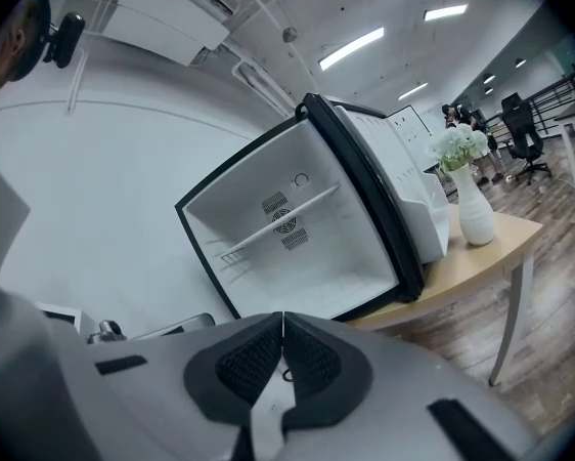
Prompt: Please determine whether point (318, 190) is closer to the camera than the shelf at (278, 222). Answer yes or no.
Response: No.

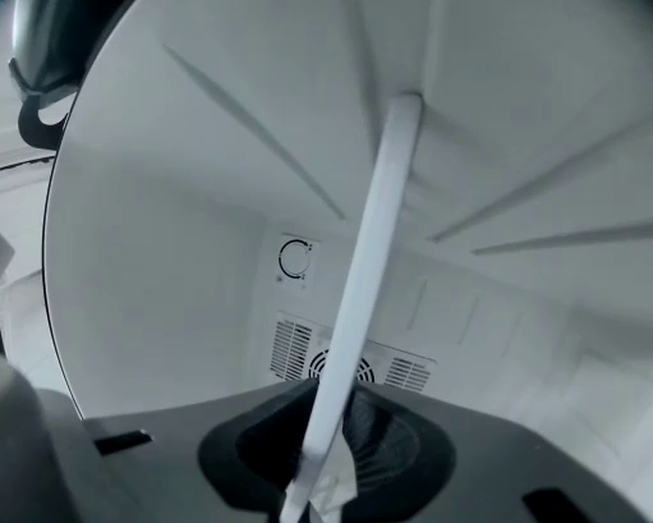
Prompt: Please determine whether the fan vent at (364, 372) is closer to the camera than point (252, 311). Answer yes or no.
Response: Yes.

